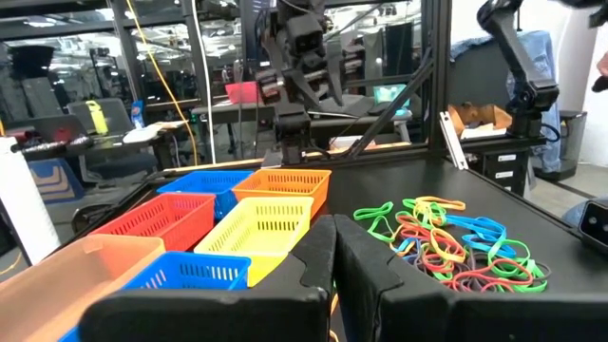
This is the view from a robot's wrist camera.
gripper has to go right for the yellow basket seen at (264,226)?

No

gripper has to go right for the tan-orange plastic basket seen at (49,294)?

No

Along the line the hand is pointing, how far ahead of the fingertips does the tan-orange plastic basket seen at (49,294) lie? Tell me briefly.

Approx. 7.1 in.

How far forward is the yellow basket seen at (264,226), measured from the fingertips along where the gripper points? Tell me briefly.

The yellow basket seen at (264,226): 12.9 in.

